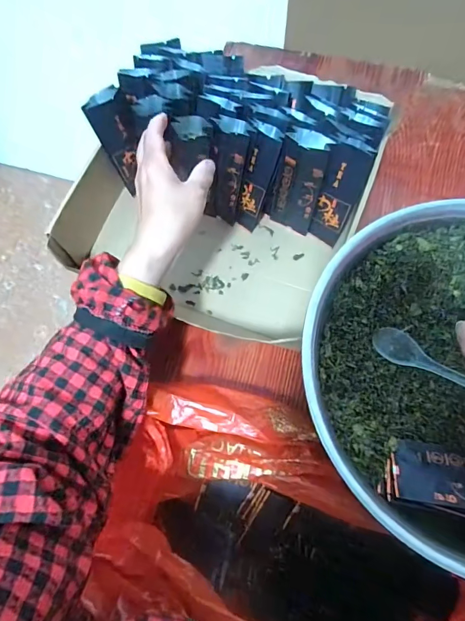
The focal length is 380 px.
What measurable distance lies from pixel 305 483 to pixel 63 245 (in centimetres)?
36.9

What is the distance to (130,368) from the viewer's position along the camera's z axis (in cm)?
34.3

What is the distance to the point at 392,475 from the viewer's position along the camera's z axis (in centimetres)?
34.2

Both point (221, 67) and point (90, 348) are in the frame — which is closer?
point (90, 348)

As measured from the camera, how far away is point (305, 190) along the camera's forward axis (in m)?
0.441

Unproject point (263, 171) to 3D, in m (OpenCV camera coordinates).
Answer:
(0.036, -0.163, 0.449)

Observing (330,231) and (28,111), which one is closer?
(330,231)

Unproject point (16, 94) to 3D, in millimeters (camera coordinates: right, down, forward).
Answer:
(-808, -808, 1437)

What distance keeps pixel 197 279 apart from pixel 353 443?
263mm

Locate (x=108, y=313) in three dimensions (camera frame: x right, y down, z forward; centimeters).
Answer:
(-10.6, 0.2, 32.8)

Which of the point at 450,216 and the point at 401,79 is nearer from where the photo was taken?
the point at 450,216

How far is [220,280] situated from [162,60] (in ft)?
0.882

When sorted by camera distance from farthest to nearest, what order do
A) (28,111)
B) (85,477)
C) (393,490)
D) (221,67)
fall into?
(28,111) → (221,67) → (393,490) → (85,477)

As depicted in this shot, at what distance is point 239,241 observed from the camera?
0.504 meters

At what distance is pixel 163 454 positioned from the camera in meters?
0.365

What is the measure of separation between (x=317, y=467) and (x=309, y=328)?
0.129 meters

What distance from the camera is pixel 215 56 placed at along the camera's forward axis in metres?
0.485

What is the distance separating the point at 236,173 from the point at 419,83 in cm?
35.7

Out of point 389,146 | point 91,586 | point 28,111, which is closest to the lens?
point 91,586

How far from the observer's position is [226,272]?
49.0 cm

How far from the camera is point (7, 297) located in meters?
1.040

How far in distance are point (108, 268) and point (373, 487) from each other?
30.2 cm

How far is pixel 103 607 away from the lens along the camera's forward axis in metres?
0.343
